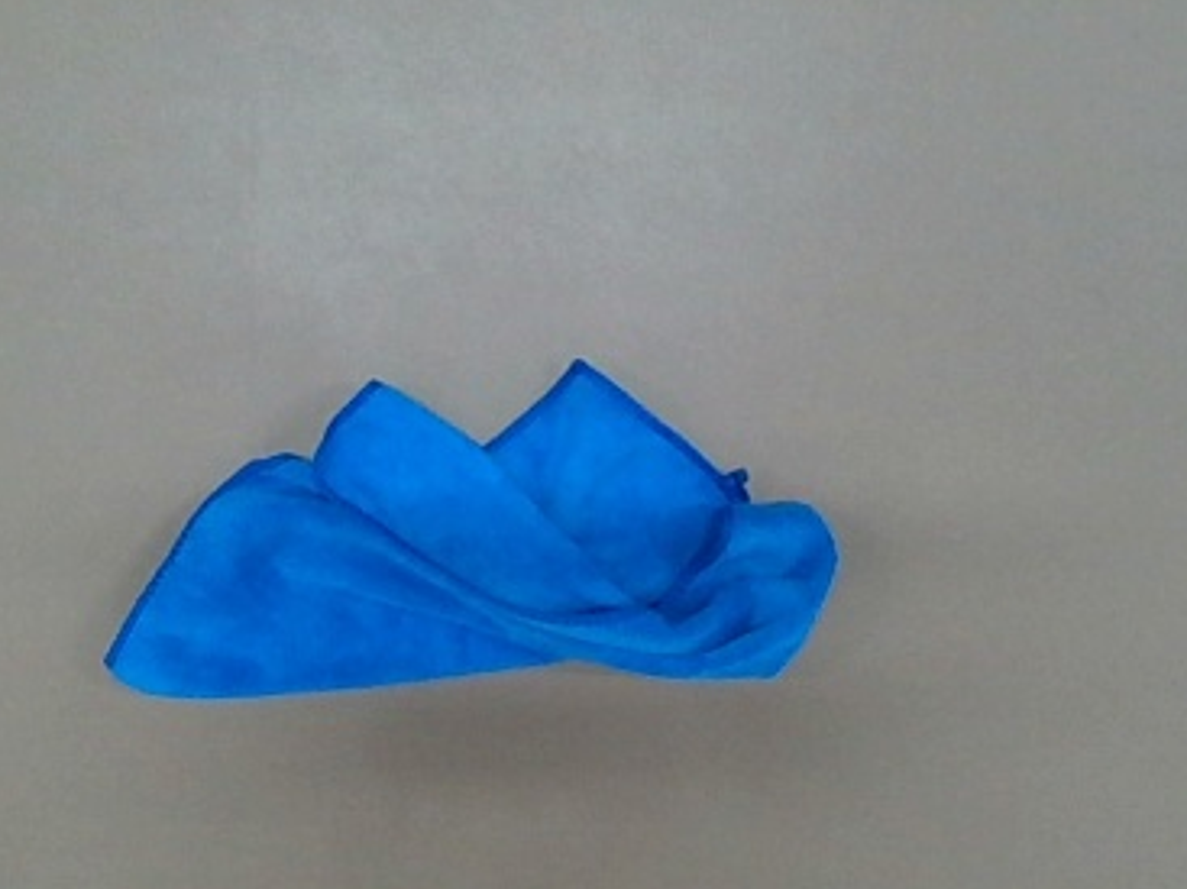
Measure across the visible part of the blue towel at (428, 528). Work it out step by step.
Actual span ≈ 28.0 cm
Edges: (178, 538), (818, 515)
Span in pixels = sqrt((818 - 178)^2 + (538 - 515)^2) = 640 px
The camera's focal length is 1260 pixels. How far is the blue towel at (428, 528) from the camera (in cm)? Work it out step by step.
Distance from the camera = focal length * actual span / span in pixels = 1260 * 28.0 / 640 = 55.1 cm
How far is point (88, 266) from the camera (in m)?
0.553
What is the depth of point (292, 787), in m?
0.583
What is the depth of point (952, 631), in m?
0.570
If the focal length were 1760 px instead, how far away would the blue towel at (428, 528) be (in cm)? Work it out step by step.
Distance from the camera = focal length * actual span / span in pixels = 1760 * 28.0 / 640 = 77.0 cm
